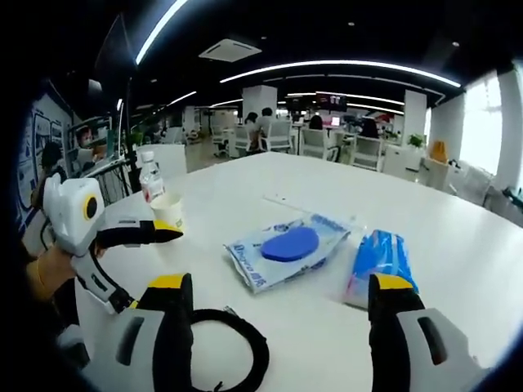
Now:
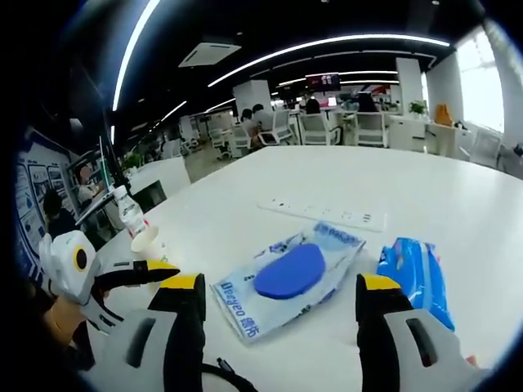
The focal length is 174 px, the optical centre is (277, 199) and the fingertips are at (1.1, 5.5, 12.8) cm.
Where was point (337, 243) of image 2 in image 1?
[329, 230]
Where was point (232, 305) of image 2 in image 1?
[243, 262]
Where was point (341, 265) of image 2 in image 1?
[330, 243]
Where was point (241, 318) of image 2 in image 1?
[250, 272]
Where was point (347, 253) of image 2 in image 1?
[336, 237]
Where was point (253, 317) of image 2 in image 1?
[260, 272]
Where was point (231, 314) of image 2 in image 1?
[242, 268]
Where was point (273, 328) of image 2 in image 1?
[276, 282]
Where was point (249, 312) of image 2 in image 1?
[257, 269]
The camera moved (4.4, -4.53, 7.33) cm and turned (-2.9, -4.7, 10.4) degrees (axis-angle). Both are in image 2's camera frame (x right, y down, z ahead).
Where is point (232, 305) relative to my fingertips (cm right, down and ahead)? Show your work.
In image 1: (243, 262)
Lens distortion: too large to triangulate
Depth by eye ≈ 18.9 cm
Right of the camera ≈ -5.8 cm
Down from the camera ≈ 13.8 cm
Offset = (right, down, depth) - fingertips = (-5.8, 13.8, 18.9) - (1.1, 5.5, 12.8) = (-6.9, 8.3, 6.1) cm
Between the fingers? no
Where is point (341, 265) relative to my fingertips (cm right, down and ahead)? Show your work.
In image 1: (330, 243)
Lens distortion: too large to triangulate
Depth by eye ≈ 21.1 cm
Right of the camera ≈ 8.6 cm
Down from the camera ≈ 8.9 cm
Offset = (right, down, depth) - fingertips = (8.6, 8.9, 21.1) - (1.1, 5.5, 12.8) = (7.5, 3.4, 8.3) cm
Between the fingers? no
